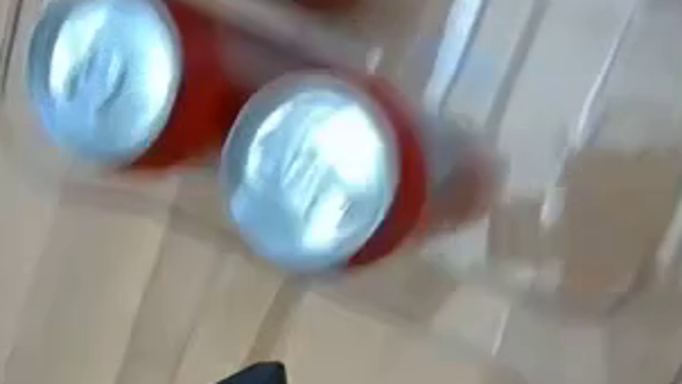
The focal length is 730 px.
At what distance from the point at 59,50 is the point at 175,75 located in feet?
0.13

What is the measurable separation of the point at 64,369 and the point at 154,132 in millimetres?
216

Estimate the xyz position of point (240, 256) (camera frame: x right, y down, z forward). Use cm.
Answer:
(-4.7, 3.2, 35.9)

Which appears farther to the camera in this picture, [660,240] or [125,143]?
[660,240]

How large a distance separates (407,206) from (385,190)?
0.01 meters

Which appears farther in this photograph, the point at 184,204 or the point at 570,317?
the point at 184,204

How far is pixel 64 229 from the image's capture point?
1.289 ft

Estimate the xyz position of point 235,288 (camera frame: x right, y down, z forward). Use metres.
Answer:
(-0.050, 0.047, 0.360)

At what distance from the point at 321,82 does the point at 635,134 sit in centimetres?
16.0

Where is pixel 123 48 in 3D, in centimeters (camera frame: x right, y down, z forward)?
(-6.6, -4.3, 24.0)

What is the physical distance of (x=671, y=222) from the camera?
0.963ft

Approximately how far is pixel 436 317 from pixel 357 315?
3.8 cm

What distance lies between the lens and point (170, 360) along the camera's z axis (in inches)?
14.70

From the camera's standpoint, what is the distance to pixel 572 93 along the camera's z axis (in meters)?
0.31

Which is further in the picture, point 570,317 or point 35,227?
point 35,227

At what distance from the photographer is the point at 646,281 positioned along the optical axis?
29.7 centimetres

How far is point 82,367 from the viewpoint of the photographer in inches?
15.47

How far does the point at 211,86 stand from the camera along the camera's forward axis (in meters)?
0.24

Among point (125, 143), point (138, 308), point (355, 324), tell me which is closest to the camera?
point (125, 143)

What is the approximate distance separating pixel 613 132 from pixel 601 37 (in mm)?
39

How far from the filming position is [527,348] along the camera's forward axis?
0.31 m

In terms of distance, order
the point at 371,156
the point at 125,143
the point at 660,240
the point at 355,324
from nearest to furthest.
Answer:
the point at 371,156 < the point at 125,143 < the point at 660,240 < the point at 355,324

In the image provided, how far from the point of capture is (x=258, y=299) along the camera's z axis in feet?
1.17
